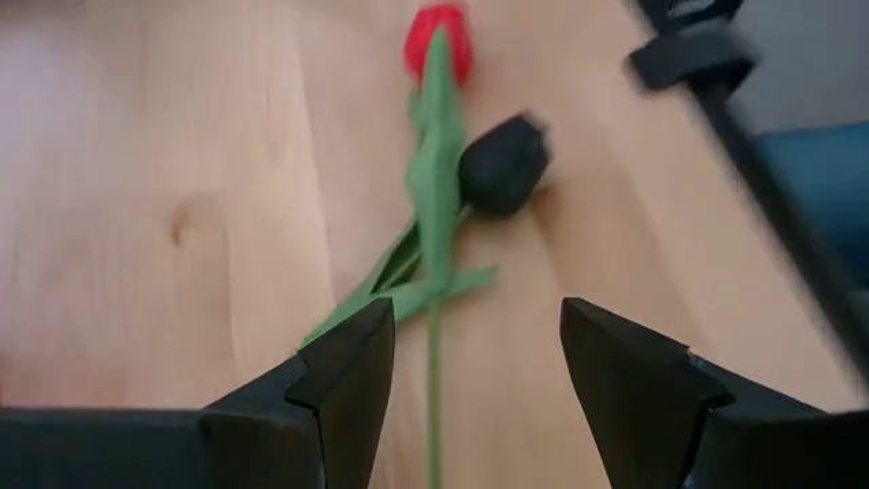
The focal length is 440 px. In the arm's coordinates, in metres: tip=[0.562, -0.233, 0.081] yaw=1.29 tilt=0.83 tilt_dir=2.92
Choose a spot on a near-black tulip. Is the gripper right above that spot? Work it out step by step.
Near-black tulip: at (505, 165)
Spot straight below the gripper: (477, 380)
Offset right in the picture ≈ 0.015 m
Offset up in the picture ≈ 0.078 m
Picture right, in the arm's axes = (cos(yaw), sin(yaw)) = (cos(1.29), sin(1.29)) = (0.277, 0.961)
Picture up, in the arm's axes = (-sin(yaw), cos(yaw)) = (-0.961, 0.277)
Move = offset right * picture right + offset up * picture up = 0.015 * (0.277, 0.961) + 0.078 * (-0.961, 0.277) = (-0.071, 0.036) m
Goal = tip + move = (0.562, -0.233) + (-0.071, 0.036) = (0.491, -0.197) m
Length of the move = sqrt((-0.071)^2 + 0.036^2) = 0.080 m
Lined up (within 0.02 m)? 0.080 >= 0.02, so no
